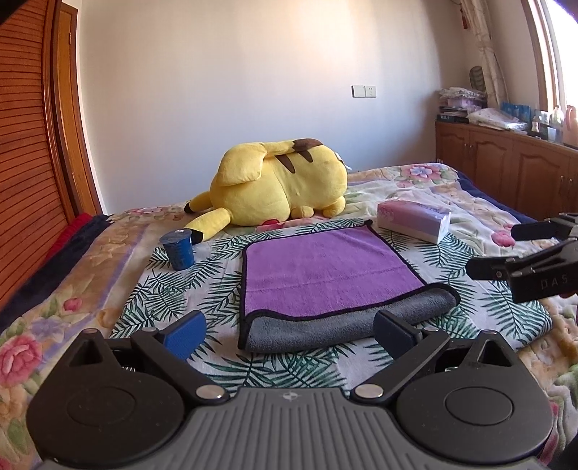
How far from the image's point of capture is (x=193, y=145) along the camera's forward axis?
148.9 centimetres

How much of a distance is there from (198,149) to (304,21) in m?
1.071

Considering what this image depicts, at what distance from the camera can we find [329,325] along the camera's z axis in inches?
12.31

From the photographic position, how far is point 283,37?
1249 millimetres

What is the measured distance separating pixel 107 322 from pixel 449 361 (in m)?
0.487

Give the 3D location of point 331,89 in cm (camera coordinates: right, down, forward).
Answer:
(24.8, -99.5, 144.2)

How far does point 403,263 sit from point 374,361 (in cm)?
21.6

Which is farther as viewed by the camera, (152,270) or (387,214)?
(387,214)

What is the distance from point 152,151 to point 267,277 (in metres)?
1.483

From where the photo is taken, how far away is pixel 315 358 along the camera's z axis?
0.285 m

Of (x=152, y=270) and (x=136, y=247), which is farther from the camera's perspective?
(x=136, y=247)

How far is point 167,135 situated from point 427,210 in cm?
154.0

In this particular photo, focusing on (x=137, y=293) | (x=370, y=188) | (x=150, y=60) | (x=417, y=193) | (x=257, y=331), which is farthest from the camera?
(x=150, y=60)

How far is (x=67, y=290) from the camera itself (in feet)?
1.360

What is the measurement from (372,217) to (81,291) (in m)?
0.681

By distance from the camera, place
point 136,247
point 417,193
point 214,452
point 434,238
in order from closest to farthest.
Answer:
point 214,452
point 434,238
point 136,247
point 417,193

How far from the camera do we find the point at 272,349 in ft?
0.947

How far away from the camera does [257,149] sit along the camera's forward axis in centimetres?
65.4

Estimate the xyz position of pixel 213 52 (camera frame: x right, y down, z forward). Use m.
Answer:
(-0.467, -1.179, 1.238)

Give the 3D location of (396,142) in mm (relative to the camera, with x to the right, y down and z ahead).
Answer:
(718, -737, 1638)

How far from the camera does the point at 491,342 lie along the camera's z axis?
7.4cm

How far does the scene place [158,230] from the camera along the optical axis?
710mm

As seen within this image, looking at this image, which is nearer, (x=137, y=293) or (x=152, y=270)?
(x=137, y=293)
